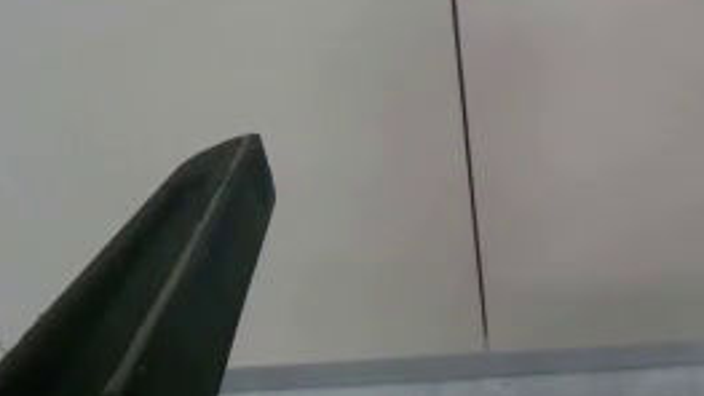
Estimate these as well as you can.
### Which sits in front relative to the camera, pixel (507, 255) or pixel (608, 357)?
pixel (507, 255)

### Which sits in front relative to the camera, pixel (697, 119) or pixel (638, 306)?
pixel (697, 119)

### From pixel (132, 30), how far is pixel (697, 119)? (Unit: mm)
351 millimeters

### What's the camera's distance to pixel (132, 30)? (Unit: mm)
532 millimeters

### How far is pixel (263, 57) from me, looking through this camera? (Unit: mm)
536 millimeters

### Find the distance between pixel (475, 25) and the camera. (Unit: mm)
508 millimeters

